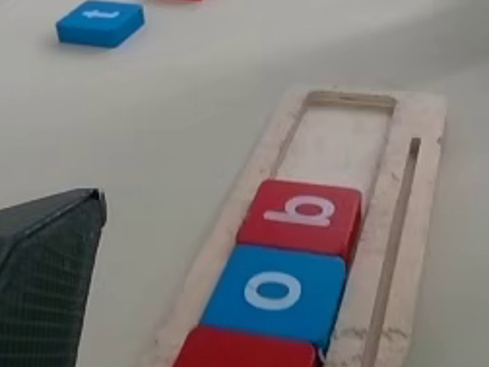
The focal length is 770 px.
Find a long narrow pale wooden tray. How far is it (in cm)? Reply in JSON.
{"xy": [371, 140], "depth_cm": 27.8}
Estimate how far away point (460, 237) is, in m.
0.244
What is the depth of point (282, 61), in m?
0.344
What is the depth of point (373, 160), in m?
0.267
